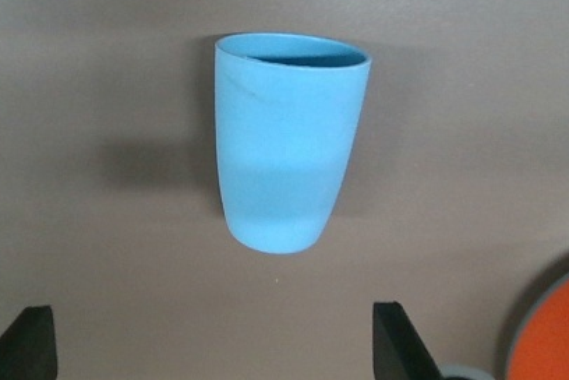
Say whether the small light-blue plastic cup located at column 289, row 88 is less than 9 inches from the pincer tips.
yes
